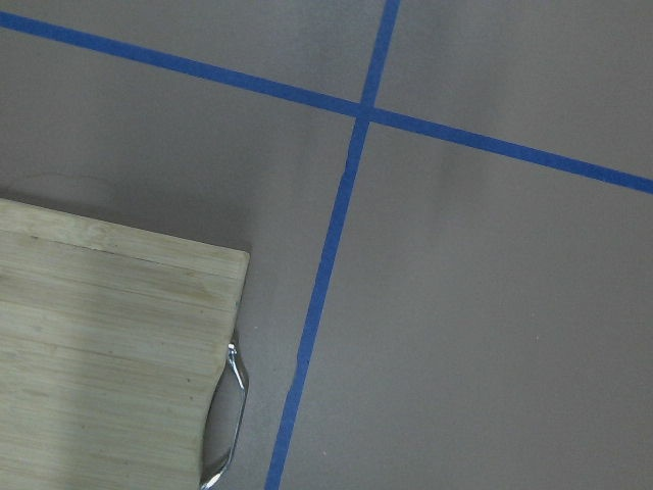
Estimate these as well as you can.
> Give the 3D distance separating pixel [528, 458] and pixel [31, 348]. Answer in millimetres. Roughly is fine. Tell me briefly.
363 millimeters or so.
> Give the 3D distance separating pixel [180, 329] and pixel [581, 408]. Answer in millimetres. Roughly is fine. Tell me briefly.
303 millimeters or so.
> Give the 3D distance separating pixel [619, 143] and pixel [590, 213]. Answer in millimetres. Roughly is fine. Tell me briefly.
58 millimeters or so.
